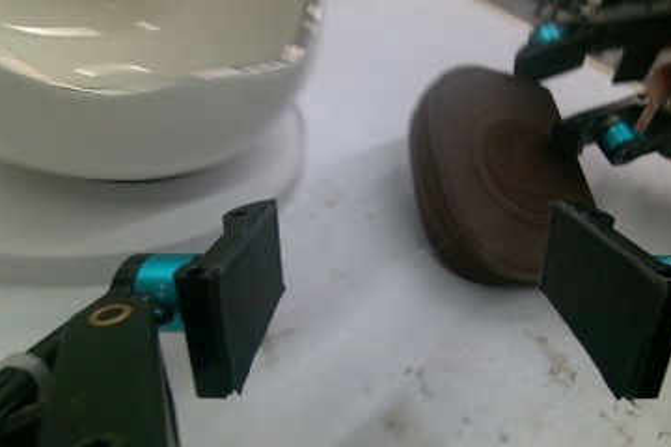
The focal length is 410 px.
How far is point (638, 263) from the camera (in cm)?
7.4
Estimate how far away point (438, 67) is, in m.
0.354
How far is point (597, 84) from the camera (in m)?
0.448
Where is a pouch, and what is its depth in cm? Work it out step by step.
Location: (489, 177)
Edges: (452, 72), (535, 281)
Size in the image = sqrt((535 - 452)^2 + (281 - 72)^2) = 225 px
Actual size ≈ 10.9 cm
Distance = focal length * actual size / size in the image = 410 * 10.9 / 225 = 19.9 cm
